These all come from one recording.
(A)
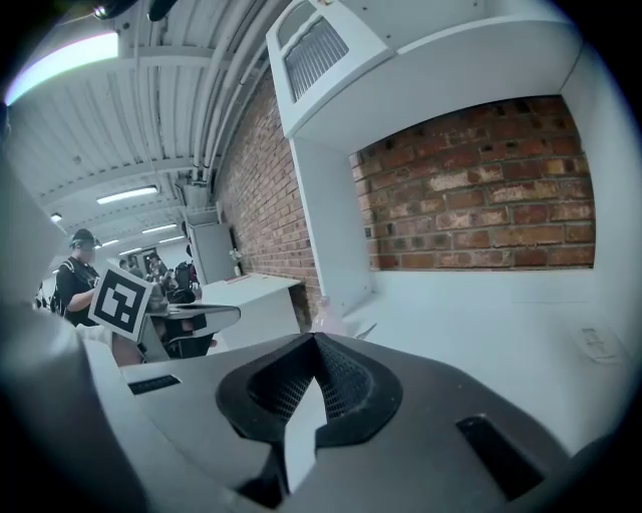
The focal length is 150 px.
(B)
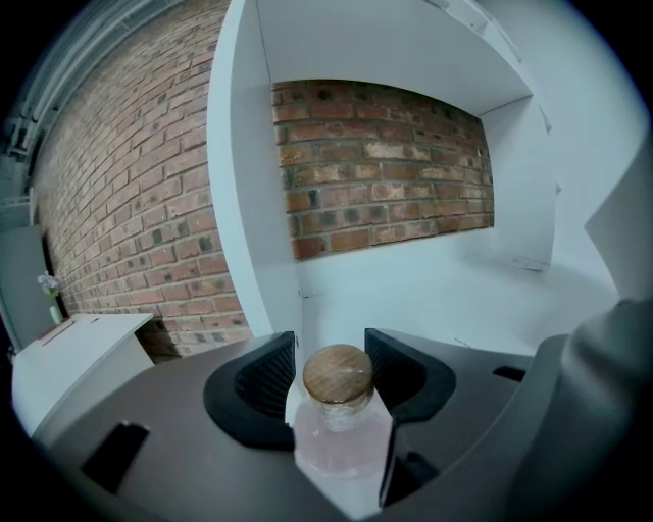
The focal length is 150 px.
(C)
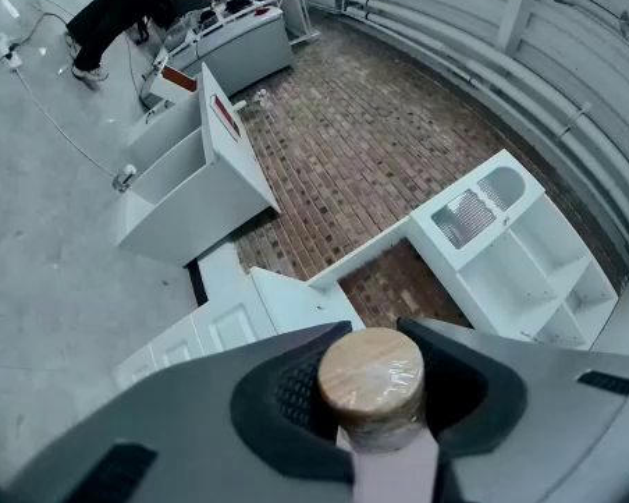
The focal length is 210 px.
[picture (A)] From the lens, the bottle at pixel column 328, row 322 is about 327 millimetres away.
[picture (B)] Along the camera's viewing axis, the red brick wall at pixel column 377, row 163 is 370 millimetres out.
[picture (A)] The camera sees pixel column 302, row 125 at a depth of 292 millimetres.
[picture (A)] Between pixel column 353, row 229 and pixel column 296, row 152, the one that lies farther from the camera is pixel column 353, row 229.
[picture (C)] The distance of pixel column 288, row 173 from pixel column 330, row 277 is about 832 millimetres.
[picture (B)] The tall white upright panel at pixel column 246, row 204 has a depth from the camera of 89 millimetres.
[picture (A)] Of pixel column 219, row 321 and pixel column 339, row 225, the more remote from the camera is pixel column 339, row 225.
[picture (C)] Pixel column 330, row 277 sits 950 millimetres from the camera.
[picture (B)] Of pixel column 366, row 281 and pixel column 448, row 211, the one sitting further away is pixel column 448, row 211.
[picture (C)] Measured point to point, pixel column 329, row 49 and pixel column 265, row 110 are 1109 millimetres apart.
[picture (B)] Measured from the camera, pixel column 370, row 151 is 359 millimetres away.
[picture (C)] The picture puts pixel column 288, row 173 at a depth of 1404 millimetres.
